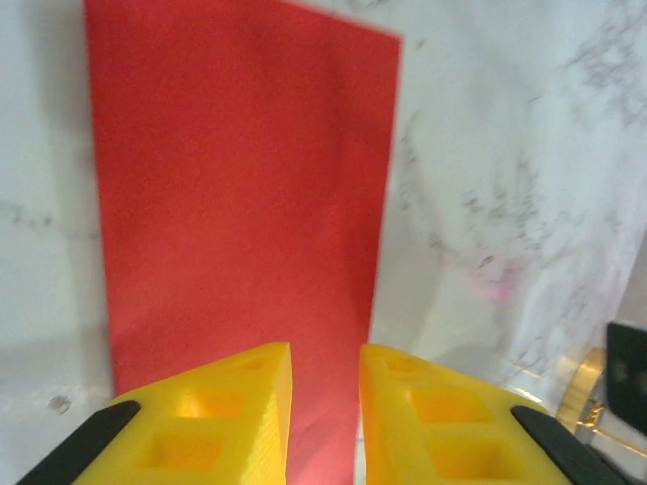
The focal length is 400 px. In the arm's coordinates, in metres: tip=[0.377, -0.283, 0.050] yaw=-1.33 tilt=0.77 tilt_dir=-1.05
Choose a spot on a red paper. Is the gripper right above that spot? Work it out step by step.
Red paper: pixel (244, 113)
Where the gripper would land: (245, 309)
Error right in the picture ≈ 0.003 m
Error up in the picture ≈ 0.057 m
Picture right, in the arm's axes = (cos(yaw), sin(yaw)) = (cos(-1.33), sin(-1.33)) = (0.238, -0.971)
Picture up, in the arm's axes = (-sin(yaw), cos(yaw)) = (0.971, 0.238)
Move = error right × picture right + error up × picture up = 0.003 × (0.238, -0.971) + 0.057 × (0.971, 0.238) = (0.056, 0.011) m
New position = tip + move = (0.377, -0.283) + (0.056, 0.011) = (0.433, -0.272) m
Distance to move = √(0.056² + 0.011²) = 0.057 m
Lined up (within 0.02 m)? 0.057 ≥ 0.02, so no
